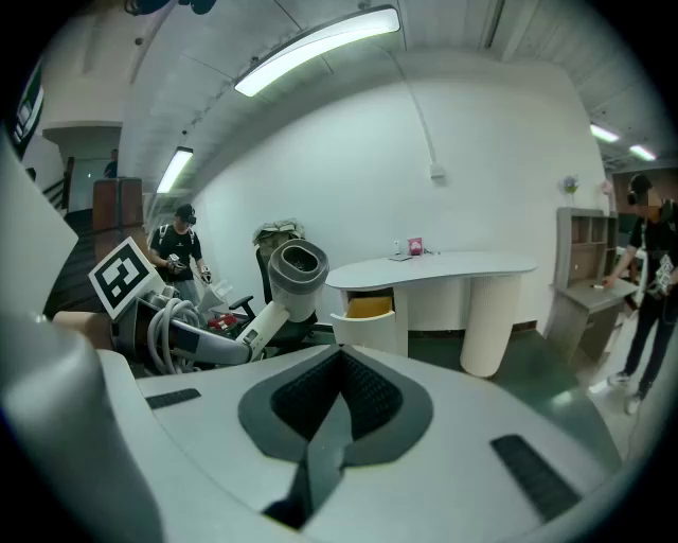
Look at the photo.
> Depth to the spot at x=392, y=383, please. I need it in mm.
Depth: 63 mm.
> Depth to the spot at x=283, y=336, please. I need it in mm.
Depth: 935 mm.
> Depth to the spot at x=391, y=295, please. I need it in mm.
Depth: 811 mm.
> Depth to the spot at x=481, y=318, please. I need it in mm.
Depth: 689 mm.
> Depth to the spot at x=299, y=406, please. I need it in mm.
Depth: 68 mm.
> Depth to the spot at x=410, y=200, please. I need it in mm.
Depth: 1021 mm.
